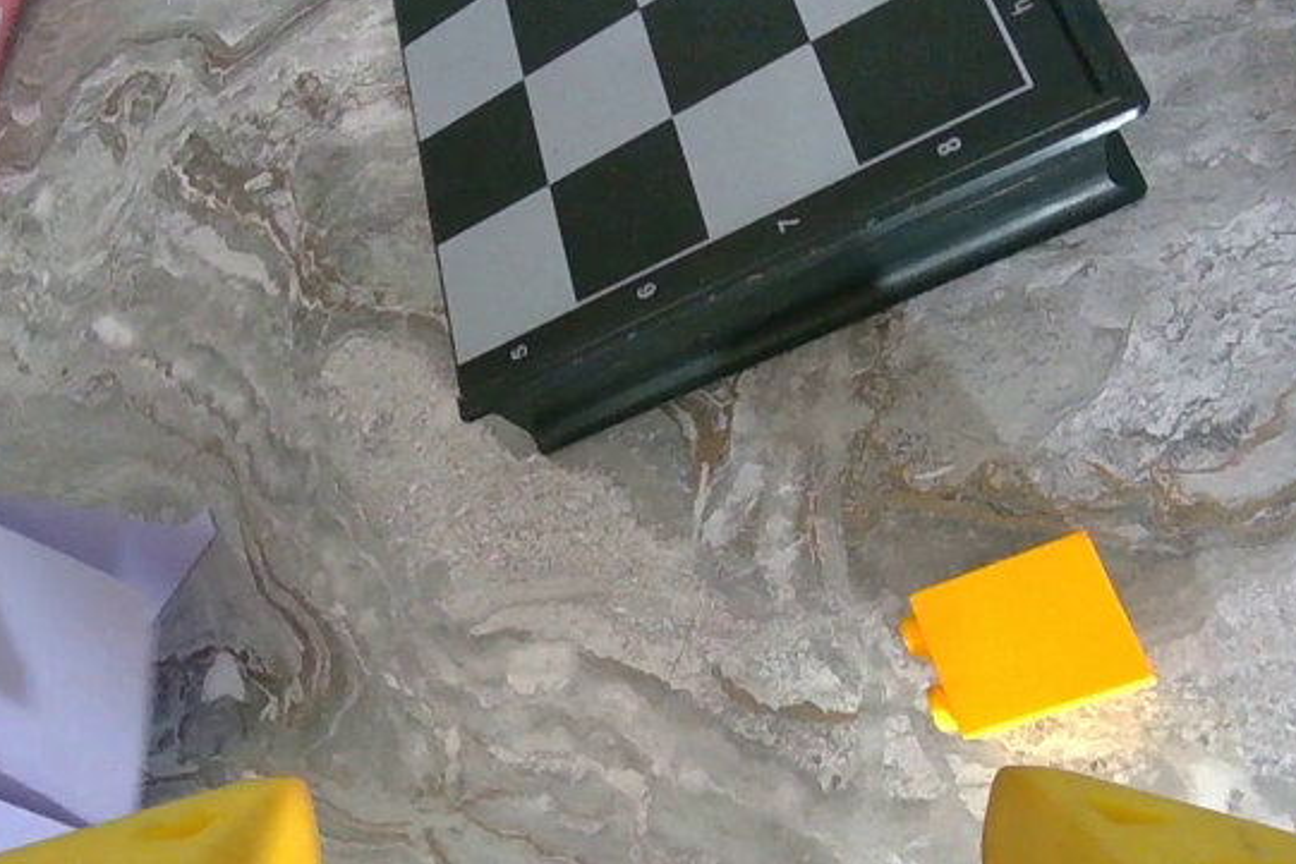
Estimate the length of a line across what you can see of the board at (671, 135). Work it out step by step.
Physical size ≈ 19.0 cm
Edges: (425, 176), (1124, 60)
Apparent size = sqrt((1124 - 425)^2 + (176 - 60)^2) = 709 px
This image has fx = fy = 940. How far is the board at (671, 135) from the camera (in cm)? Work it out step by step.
Distance = focal length * physical size / apparent size = 940 * 19.0 / 709 = 25.2 cm
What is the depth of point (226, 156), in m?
0.405
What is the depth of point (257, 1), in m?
0.422
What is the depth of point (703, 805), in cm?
24.4
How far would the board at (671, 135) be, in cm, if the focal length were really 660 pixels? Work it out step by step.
Distance = focal length * physical size / apparent size = 660 * 19.0 / 709 = 17.7 cm
